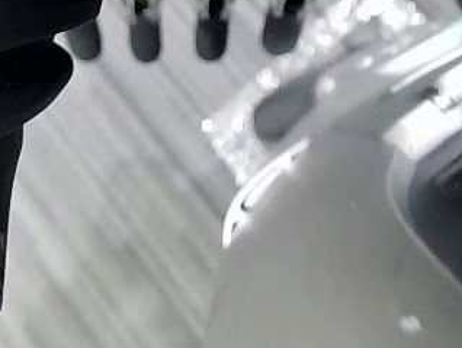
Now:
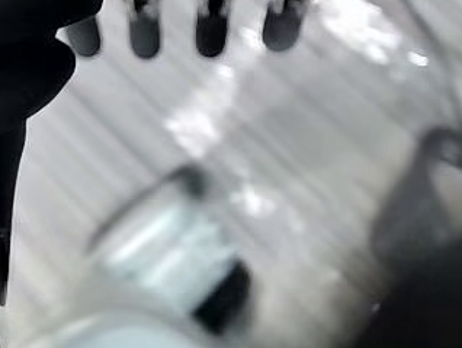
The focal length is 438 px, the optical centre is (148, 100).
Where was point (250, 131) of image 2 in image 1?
[287, 142]
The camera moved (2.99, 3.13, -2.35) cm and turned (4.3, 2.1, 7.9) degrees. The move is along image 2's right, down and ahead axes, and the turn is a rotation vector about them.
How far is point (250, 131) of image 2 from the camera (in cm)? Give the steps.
Same point in image 1: (287, 142)
Lens distortion: small
Corrected for the turn = (287, 142) rotated by (-4.3, -2.1, -7.9) degrees = (277, 156)
Shift in x = 277 − 250 = 27 px
Pixels from centre = 277 − 148 = 129 px
Depth = (focal length × move right − pixels from centre × move ahead) ÷ shift = (438 × 2.99 − 129 × (-2.35)) ÷ 27 = (1309.62 − (-303.15)) ÷ 27 = 1612.77 ÷ 27 = 59.7 cm
